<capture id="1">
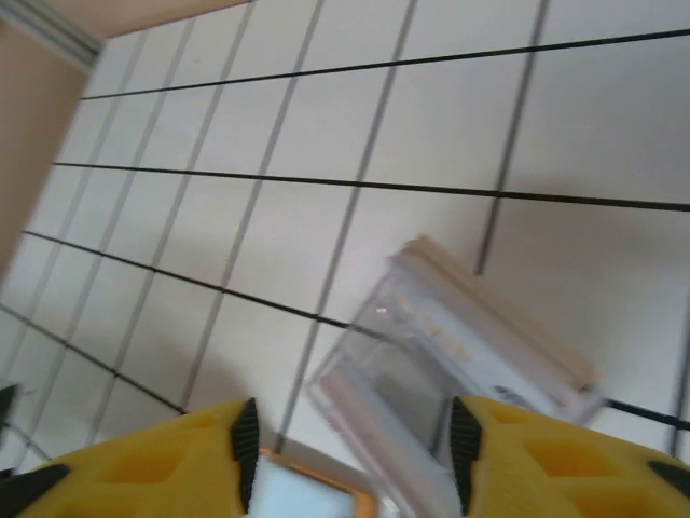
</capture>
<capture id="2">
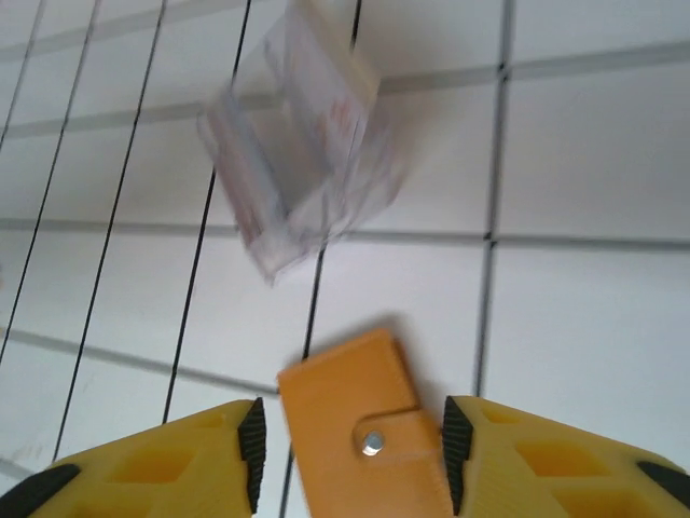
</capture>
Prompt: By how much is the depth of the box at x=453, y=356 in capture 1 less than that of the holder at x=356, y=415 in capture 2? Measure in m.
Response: 0.035 m

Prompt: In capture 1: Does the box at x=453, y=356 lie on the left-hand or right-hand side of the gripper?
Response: right

